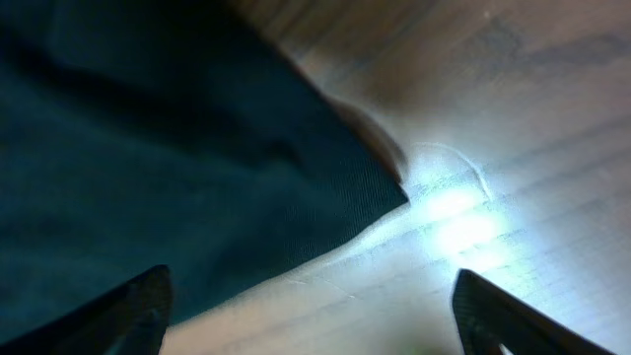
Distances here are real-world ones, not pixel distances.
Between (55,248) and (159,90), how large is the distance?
117 millimetres

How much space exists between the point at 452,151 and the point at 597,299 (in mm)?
96

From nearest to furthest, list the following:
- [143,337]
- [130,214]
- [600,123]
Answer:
1. [143,337]
2. [600,123]
3. [130,214]

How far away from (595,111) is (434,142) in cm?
5.1

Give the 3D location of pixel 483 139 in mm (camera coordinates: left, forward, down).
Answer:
(-61, 114, -13)

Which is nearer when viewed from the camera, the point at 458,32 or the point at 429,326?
the point at 458,32

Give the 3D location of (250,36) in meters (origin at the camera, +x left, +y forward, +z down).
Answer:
(0.021, 0.111, -0.048)

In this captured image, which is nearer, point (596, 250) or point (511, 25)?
point (511, 25)

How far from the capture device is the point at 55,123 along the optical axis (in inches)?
5.35

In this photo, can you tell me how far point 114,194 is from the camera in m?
0.151

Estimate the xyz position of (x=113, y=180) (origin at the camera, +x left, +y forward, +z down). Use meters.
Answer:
(0.092, 0.148, 0.002)

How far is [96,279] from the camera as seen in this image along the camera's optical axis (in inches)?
7.08

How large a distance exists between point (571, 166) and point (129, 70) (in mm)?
168

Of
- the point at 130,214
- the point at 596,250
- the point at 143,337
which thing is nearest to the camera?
the point at 143,337

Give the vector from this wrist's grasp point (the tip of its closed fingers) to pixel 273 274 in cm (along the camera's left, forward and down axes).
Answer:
(1.9, 6.3, 1.4)

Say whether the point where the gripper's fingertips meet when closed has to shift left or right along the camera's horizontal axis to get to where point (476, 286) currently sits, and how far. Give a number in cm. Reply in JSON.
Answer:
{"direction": "right", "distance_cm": 4.3}

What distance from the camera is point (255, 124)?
0.125 m

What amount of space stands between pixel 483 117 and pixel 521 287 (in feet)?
0.269

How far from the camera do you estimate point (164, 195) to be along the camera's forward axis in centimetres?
14.7

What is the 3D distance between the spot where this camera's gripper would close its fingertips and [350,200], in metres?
0.048

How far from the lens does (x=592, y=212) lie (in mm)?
120

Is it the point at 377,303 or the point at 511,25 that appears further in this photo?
the point at 377,303

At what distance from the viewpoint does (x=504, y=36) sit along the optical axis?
9.9 cm

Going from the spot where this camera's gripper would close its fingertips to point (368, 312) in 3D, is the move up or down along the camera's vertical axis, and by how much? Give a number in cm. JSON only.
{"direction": "down", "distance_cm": 3.4}

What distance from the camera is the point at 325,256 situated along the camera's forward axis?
0.489 ft

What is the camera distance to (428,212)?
0.131 m

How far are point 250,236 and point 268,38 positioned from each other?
86 millimetres
